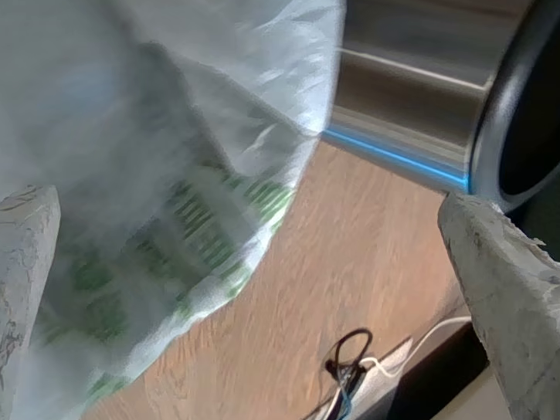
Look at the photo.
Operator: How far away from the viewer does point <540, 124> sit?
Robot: 413 millimetres
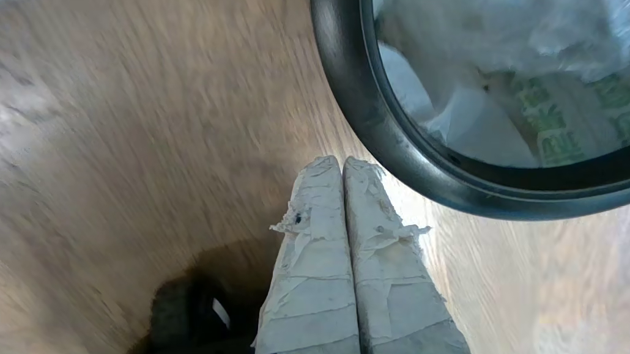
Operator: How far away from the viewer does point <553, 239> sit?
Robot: 617 millimetres
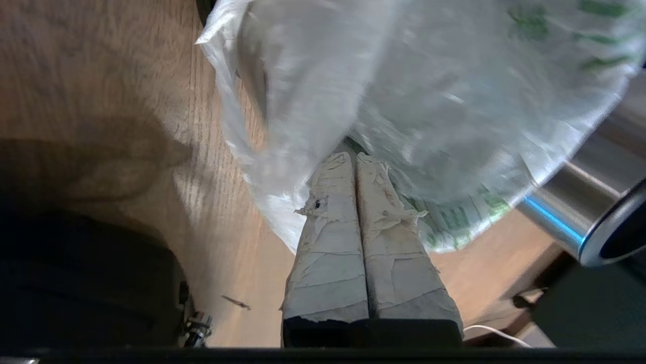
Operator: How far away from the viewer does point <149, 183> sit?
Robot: 465 millimetres
